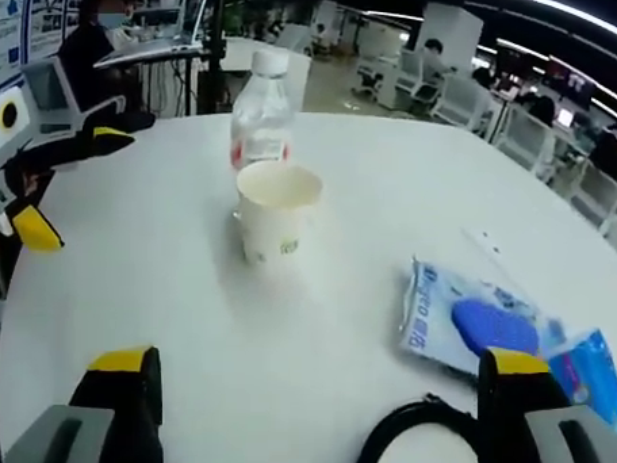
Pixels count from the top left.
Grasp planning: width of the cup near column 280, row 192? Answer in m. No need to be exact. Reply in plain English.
To grasp the cup near column 280, row 192, the gripper must open about 0.06 metres.
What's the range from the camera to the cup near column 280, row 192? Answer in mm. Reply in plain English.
In this image, the depth of the cup near column 280, row 192 is roughly 266 millimetres.
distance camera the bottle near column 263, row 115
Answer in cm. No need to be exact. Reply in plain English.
The distance between the lens and the bottle near column 263, row 115 is 24 centimetres.
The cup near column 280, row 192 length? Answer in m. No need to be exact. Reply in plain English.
The longest visible dimension of the cup near column 280, row 192 is 0.09 metres.
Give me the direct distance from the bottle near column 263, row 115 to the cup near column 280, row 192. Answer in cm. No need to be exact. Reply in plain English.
The actual distance between the bottle near column 263, row 115 and the cup near column 280, row 192 is close to 7 centimetres.
